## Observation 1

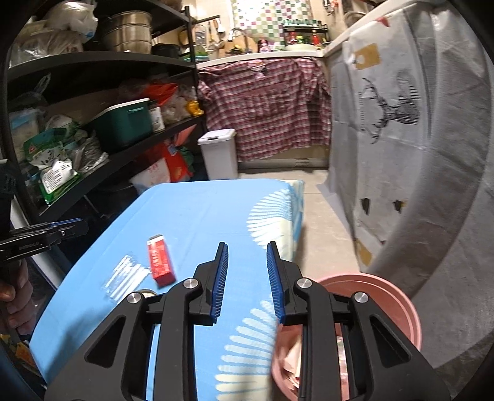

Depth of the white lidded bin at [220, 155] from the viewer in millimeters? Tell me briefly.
1077 mm, roughly.
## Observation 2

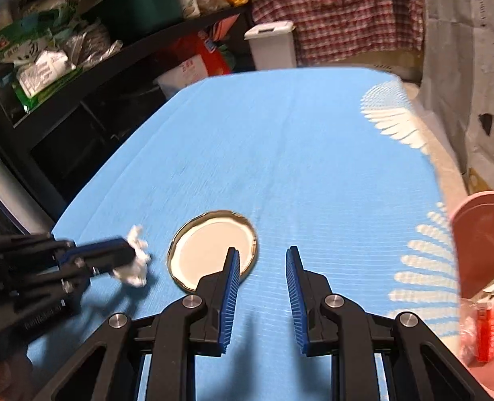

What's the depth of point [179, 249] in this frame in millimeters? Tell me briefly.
Maybe 210 mm.
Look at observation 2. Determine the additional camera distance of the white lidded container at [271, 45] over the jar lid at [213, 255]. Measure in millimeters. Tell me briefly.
662 mm behind.
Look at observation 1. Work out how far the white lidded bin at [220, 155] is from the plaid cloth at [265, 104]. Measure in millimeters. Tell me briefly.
roughly 428 mm
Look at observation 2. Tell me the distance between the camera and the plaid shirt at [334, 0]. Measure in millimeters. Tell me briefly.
Around 777 mm.
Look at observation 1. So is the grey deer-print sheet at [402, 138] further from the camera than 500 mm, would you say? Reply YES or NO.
NO
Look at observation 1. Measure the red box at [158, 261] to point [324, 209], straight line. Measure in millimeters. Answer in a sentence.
They're about 826 mm apart.
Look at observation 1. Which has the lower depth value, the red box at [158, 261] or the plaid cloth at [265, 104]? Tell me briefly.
The red box, I think.
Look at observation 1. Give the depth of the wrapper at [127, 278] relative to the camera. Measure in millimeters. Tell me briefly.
Maybe 283 mm.
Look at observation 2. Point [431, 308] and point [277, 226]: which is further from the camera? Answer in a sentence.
Point [277, 226] is the farther one.
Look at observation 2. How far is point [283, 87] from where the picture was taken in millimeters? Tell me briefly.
Roughly 405 mm from the viewpoint.
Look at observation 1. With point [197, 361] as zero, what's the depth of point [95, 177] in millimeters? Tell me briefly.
Estimated 237 mm.
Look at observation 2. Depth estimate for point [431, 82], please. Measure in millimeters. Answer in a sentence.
It's about 694 mm away.
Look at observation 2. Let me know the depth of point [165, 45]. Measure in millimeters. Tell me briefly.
Roughly 488 mm from the viewpoint.
